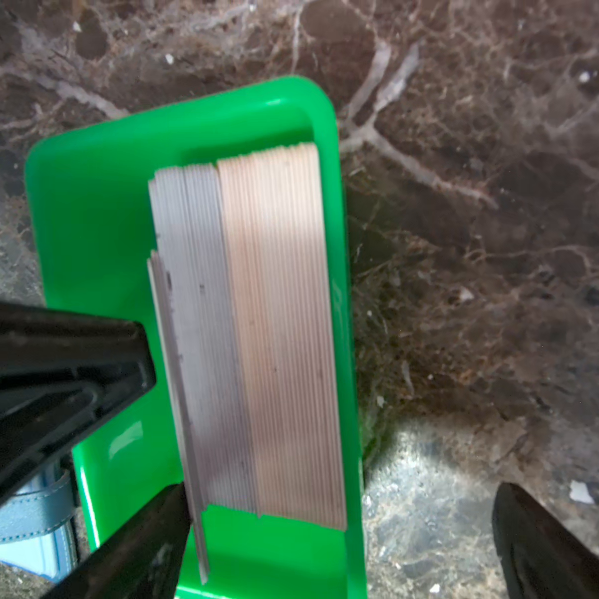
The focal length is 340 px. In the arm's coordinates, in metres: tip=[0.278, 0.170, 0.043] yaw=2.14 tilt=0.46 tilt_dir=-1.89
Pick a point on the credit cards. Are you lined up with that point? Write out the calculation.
Credit cards: pixel (257, 322)
Spot straight below the gripper: (361, 446)
Gap right in the picture ~ -0.016 m
Gap up in the picture ~ 0.049 m
Picture right, in the arm's axes = (cos(yaw), sin(yaw)) = (cos(2.14), sin(2.14)) = (-0.539, 0.842)
Picture up, in the arm's axes = (-sin(yaw), cos(yaw)) = (-0.842, -0.539)
Move = gap right * picture right + gap up * picture up = -0.016 * (-0.539, 0.842) + 0.049 * (-0.842, -0.539) = (-0.033, -0.040) m
New position = tip + move = (0.278, 0.170) + (-0.033, -0.040) = (0.245, 0.130) m
Length of the move = sqrt((-0.033)**2 + (-0.040)**2) = 0.052 m
Lined up (within 0.02 m)? 0.052 >= 0.02, so no
